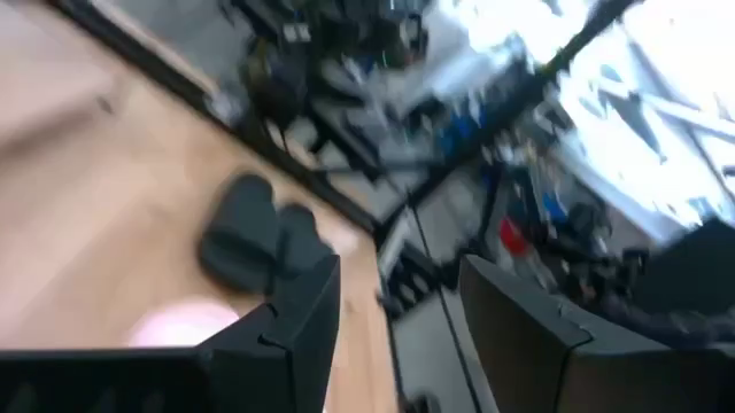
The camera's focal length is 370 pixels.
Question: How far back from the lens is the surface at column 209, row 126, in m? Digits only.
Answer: 0.671

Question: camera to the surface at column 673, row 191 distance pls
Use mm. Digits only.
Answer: 3102

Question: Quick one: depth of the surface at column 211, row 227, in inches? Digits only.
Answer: 17.4

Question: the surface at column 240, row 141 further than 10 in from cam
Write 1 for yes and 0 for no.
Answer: 1

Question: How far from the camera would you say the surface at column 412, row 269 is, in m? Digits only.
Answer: 0.846

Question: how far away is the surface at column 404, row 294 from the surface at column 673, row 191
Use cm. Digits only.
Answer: 337.3

